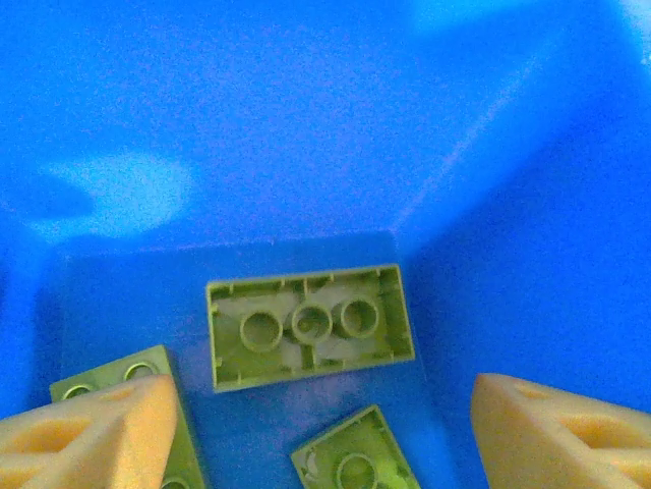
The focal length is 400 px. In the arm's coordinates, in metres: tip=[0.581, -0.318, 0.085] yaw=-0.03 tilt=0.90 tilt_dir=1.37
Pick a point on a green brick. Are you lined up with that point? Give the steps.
Green brick: pixel (358, 453)
Going straight down, the gripper lands at: (292, 407)
Error right in the picture ≈ 0.018 m
Error up in the picture ≈ -0.014 m
Picture right, in the arm's axes = (cos(yaw), sin(yaw)) = (cos(-0.03), sin(-0.03)) = (1.000, -0.030)
Picture up, in the arm's axes = (-sin(yaw), cos(yaw)) = (0.030, 1.000)
Move = error right × picture right + error up × picture up = 0.018 × (1.000, -0.030) + (-0.014) × (0.030, 1.000) = (0.018, -0.015) m
Goal = tip + move = (0.581, -0.318) + (0.018, -0.015) = (0.599, -0.333) m
Distance to move = √(0.018² + (-0.015)²) = 0.023 m
Lined up (within 0.02 m)? 0.023 ≥ 0.02, so no
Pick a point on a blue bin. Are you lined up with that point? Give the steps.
Blue bin: pixel (193, 143)
Going straight down, the gripper lands at: (292, 407)
Error right in the picture ≈ -0.035 m
Error up in the picture ≈ 0.055 m
Picture right, in the arm's axes = (cos(yaw), sin(yaw)) = (cos(-0.03), sin(-0.03)) = (1.000, -0.030)
Picture up, in the arm's axes = (-sin(yaw), cos(yaw)) = (0.030, 1.000)
Move = error right × picture right + error up × picture up = -0.035 × (1.000, -0.030) + 0.055 × (0.030, 1.000) = (-0.033, 0.056) m
Goal = tip + move = (0.581, -0.318) + (-0.033, 0.056) = (0.548, -0.262) m
Distance to move = √((-0.033)² + 0.056²) = 0.065 m
Lined up (within 0.02 m)? 0.065 ≥ 0.02, so no
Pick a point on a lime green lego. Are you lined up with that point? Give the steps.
Lime green lego: pixel (292, 326)
Going straight down, the gripper lands at: (292, 407)
Error right in the picture ≈ -0.004 m
Error up in the picture ≈ 0.023 m
Picture right, in the arm's axes = (cos(yaw), sin(yaw)) = (cos(-0.03), sin(-0.03)) = (1.000, -0.030)
Picture up, in the arm's axes = (-sin(yaw), cos(yaw)) = (0.030, 1.000)
Move = error right × picture right + error up × picture up = -0.004 × (1.000, -0.030) + 0.023 × (0.030, 1.000) = (-0.003, 0.023) m
Goal = tip + move = (0.581, -0.318) + (-0.003, 0.023) = (0.578, -0.295) m
Distance to move = √((-0.003)² + 0.023²) = 0.023 m
Lined up (within 0.02 m)? 0.023 ≥ 0.02, so no
